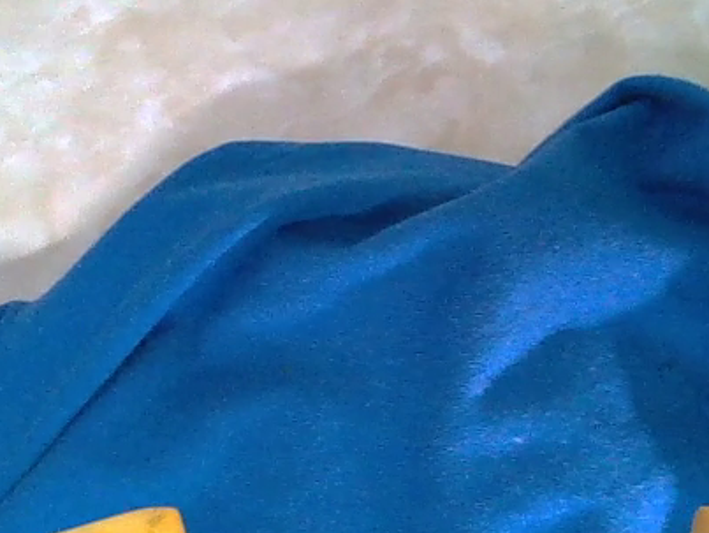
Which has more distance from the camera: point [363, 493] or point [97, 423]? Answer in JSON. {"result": "point [97, 423]"}
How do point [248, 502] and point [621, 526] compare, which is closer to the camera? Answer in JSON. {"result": "point [621, 526]"}
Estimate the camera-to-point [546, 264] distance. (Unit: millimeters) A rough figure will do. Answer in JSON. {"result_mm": 143}
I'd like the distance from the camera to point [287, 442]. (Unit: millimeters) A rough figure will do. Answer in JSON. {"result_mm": 163}
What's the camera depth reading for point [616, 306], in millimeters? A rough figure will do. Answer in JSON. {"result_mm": 144}
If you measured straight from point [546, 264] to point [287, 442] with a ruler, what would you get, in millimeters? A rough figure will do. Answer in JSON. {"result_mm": 73}
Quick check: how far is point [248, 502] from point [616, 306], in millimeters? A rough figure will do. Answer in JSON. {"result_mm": 95}
